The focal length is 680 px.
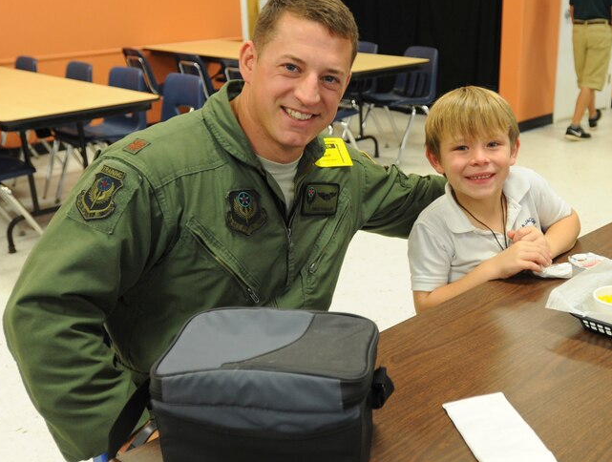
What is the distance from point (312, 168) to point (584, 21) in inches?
209

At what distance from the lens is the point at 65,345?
1.08 m

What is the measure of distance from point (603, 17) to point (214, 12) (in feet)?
12.3

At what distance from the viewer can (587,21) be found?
19.2 ft

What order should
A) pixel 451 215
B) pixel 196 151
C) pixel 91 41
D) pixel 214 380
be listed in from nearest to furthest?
pixel 214 380 → pixel 196 151 → pixel 451 215 → pixel 91 41

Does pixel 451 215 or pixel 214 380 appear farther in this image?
pixel 451 215

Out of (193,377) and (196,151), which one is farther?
(196,151)

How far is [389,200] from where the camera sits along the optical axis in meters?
1.65

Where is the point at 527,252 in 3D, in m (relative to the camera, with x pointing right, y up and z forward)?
(0.45, -0.04, 1.40)

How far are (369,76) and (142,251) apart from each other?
3935 millimetres

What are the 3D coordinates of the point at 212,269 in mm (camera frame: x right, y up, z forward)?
(-176, -73, 1280)

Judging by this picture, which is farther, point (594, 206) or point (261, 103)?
point (594, 206)

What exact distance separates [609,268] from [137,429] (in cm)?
94

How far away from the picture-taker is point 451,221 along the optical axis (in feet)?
5.29

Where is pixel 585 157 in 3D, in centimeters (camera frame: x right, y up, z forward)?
(218, 57, 537)

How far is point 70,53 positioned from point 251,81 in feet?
17.8

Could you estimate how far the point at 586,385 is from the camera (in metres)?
1.04

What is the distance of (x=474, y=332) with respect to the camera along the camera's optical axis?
121 centimetres

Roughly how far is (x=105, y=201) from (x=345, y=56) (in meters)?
0.54

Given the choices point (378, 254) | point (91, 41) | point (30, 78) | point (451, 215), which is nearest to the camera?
point (451, 215)

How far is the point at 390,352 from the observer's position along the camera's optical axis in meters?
1.15

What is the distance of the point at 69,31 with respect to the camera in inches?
245

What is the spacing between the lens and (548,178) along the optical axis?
15.9 feet
